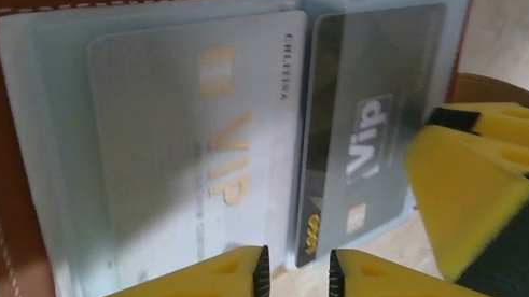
To check whether a tray fits between them, you run a ruler from the silver VIP card seen at (191,131) toward the dark VIP card seen at (374,99). Which way in the picture does it point, left or right?
=> right
With x increasing toward the image's left edge, which of the dark VIP card seen at (374,99) or the silver VIP card seen at (191,131) has the larger x?
=> the silver VIP card
